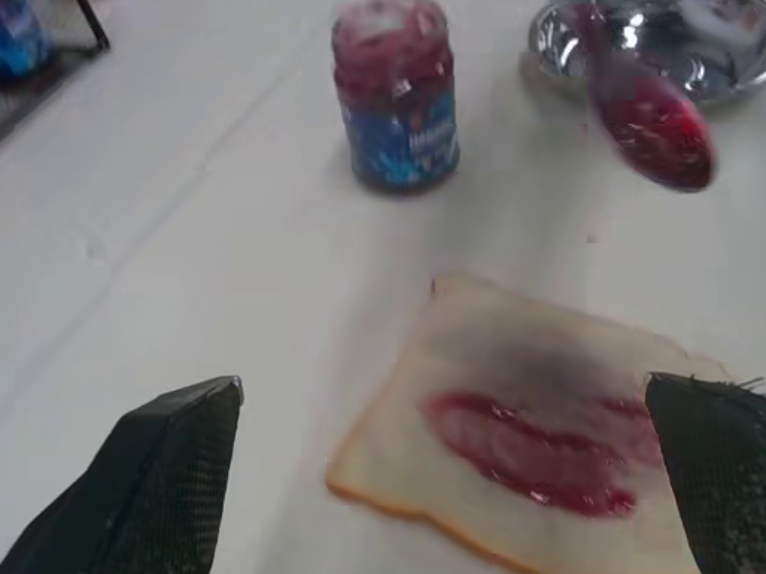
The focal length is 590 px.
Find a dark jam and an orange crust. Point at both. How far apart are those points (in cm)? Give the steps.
Dark jam: pixel (391, 41), depth ~ 25.0 cm
Orange crust: pixel (398, 510), depth ~ 20.4 cm
Difference in the image plane ~ 18.8 cm
Depth difference = 25.0 - 20.4 = 4.6 cm
Straight-line distance = sqrt(difference in the image plane**2 + depth difference**2) = sqrt(18.8**2 + 4.6**2) = 19.4 cm
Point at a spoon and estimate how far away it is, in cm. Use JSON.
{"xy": [656, 128], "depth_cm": 13.2}
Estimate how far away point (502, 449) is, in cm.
20.9
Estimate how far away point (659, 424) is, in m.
0.10
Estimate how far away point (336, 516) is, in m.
0.21
